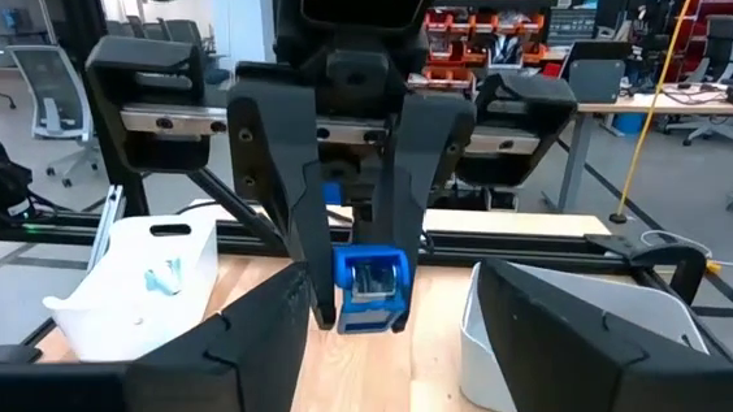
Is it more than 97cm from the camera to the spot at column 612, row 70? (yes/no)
Yes
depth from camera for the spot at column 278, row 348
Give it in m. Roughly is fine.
0.08
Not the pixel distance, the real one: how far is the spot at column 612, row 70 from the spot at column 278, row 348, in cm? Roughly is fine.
226
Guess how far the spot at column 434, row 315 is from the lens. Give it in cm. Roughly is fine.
51
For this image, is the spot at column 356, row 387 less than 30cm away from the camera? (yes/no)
No
